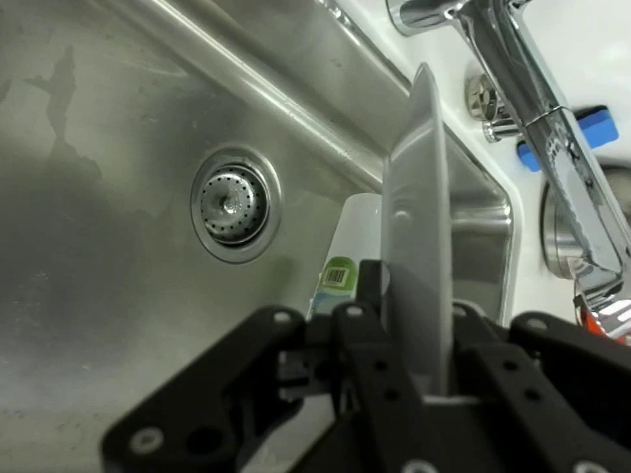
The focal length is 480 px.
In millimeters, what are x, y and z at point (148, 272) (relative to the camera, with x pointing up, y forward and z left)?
(-28, 359, 126)

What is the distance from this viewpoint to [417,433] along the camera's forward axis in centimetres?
7.7

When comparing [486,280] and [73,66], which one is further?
[486,280]

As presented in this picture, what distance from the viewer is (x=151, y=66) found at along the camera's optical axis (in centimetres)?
35.0

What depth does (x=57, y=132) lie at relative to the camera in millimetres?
306

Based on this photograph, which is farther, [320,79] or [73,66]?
[320,79]

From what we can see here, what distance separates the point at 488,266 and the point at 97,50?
1.751 feet

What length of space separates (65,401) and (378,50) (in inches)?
14.26

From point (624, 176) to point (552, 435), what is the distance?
2.387 ft

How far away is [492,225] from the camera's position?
26.33 inches

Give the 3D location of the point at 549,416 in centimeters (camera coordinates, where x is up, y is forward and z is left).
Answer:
(-3.0, 8.3, -3.9)

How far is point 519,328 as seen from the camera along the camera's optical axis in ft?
0.40

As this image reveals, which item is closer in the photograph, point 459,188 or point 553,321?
point 553,321

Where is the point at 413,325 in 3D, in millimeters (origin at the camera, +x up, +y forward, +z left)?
(-24, 130, -26)

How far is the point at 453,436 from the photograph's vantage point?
8.7cm

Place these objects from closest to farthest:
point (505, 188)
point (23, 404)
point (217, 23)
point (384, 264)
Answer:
point (384, 264)
point (23, 404)
point (217, 23)
point (505, 188)

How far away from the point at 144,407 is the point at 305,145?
40.8 centimetres

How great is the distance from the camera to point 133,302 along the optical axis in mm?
350

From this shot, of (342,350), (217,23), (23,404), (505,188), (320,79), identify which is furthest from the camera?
(505,188)

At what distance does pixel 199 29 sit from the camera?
363 mm

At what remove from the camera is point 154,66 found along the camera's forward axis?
0.35 meters

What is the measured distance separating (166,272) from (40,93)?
150mm

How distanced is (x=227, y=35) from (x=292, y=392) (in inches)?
12.77
